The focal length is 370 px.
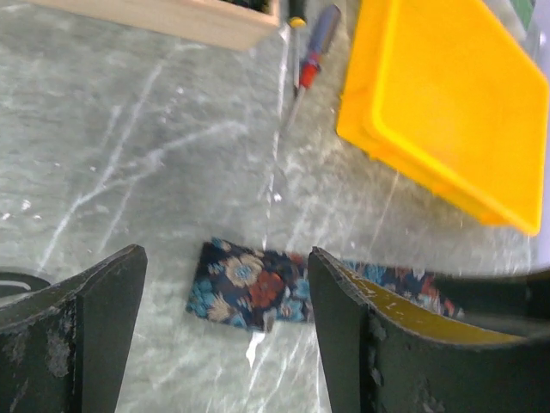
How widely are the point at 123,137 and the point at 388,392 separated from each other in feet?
0.824

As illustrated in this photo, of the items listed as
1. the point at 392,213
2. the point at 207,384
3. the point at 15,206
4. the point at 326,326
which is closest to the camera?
the point at 326,326

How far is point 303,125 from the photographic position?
376mm

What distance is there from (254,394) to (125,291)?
248mm

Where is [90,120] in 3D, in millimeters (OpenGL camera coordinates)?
(-131, 61, -252)

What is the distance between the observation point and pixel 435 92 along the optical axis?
52.2 cm

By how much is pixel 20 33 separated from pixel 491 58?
1.916 feet

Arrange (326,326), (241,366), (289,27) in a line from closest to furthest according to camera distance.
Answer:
1. (326,326)
2. (241,366)
3. (289,27)

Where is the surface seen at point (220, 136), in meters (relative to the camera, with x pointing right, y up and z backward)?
(-0.047, 0.060, -0.317)

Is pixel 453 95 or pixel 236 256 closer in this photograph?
pixel 236 256

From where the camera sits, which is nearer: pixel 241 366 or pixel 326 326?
pixel 326 326

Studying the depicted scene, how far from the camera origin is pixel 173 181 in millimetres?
289

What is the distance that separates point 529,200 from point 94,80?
1.911 ft

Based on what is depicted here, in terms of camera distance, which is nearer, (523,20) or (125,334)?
(125,334)

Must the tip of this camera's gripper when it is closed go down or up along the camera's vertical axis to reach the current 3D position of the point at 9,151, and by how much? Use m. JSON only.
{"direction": "up", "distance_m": 0.053}

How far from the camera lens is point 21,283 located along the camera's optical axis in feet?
0.700

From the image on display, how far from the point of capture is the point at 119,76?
0.876ft

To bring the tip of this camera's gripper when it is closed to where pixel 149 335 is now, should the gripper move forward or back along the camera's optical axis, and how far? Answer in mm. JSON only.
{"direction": "forward", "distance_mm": 122}

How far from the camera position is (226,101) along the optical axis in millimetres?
323

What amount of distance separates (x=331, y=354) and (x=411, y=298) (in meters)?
0.377

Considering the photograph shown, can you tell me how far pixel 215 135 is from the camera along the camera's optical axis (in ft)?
1.029

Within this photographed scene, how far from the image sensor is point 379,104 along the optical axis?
1.142ft

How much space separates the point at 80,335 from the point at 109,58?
23.9 cm

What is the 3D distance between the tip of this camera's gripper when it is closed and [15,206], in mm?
164

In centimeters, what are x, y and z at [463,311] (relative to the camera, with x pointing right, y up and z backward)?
(16.3, -9.1, -33.6)

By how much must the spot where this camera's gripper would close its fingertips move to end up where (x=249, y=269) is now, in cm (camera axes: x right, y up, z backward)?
(0.1, -2.7, -11.9)

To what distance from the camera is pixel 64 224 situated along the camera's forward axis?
238 mm
